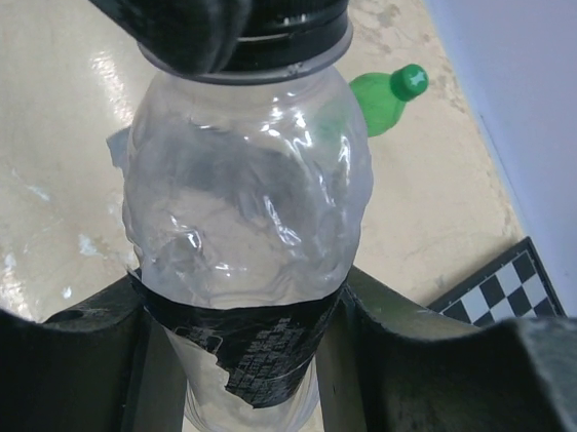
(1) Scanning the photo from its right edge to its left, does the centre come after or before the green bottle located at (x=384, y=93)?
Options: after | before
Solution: after
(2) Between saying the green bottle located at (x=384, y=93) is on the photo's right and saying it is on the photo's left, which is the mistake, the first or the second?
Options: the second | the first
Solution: the second
